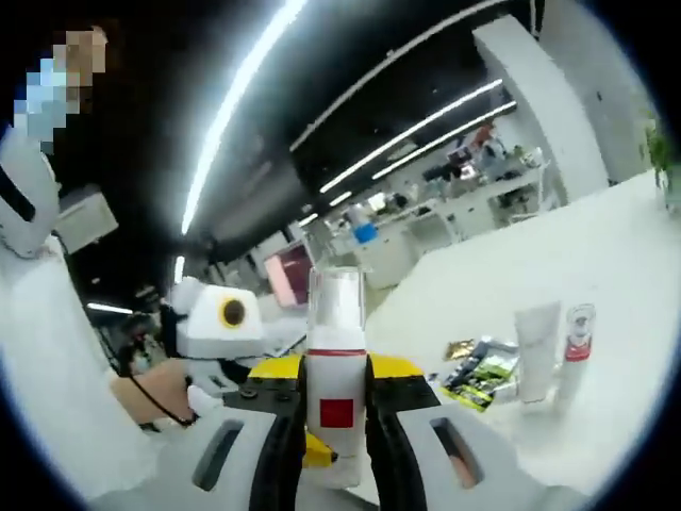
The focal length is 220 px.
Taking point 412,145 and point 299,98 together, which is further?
point 412,145

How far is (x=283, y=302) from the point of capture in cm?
93.9

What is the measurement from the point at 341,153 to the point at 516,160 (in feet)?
10.873

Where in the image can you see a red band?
[336, 352]

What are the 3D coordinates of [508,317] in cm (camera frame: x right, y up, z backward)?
(39.5, -14.0, -39.6)

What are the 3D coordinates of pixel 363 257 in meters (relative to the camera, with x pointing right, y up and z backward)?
(0.372, 0.000, -3.108)

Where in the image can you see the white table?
(608, 244)

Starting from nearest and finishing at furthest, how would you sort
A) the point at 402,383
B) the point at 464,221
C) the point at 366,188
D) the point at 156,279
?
the point at 402,383 → the point at 464,221 → the point at 156,279 → the point at 366,188

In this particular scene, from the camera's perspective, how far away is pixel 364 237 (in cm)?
325.4

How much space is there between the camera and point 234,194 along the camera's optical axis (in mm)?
755

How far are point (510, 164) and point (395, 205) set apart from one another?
262.6 cm

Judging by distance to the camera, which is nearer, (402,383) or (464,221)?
(402,383)

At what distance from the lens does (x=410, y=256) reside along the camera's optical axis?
100.86 inches

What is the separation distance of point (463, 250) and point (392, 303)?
46.1cm

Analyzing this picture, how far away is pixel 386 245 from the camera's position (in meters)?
2.762

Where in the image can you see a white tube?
(537, 351)

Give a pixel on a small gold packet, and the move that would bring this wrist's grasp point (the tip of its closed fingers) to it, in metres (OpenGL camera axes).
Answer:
[459, 347], offset (0.258, -0.144, -0.288)

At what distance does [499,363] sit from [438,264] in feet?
2.360

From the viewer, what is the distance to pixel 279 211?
641 millimetres

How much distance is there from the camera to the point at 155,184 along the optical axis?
6.987ft

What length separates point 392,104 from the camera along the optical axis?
3.125 m
